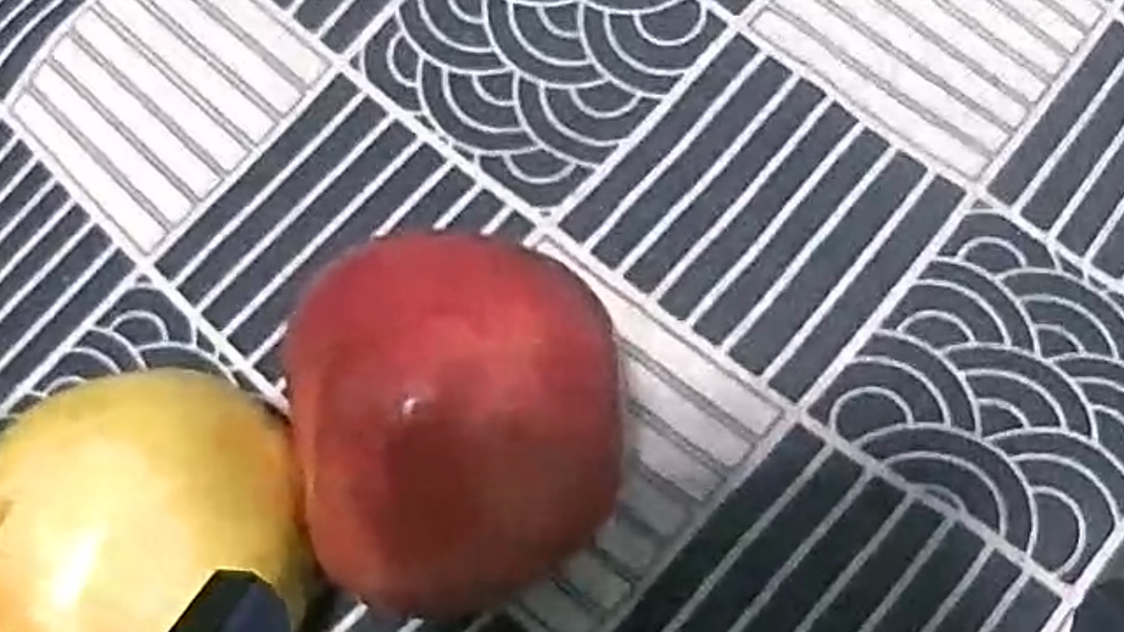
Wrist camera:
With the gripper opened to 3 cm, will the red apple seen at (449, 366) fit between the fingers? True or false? False.
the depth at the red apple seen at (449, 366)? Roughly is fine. Around 7 in.
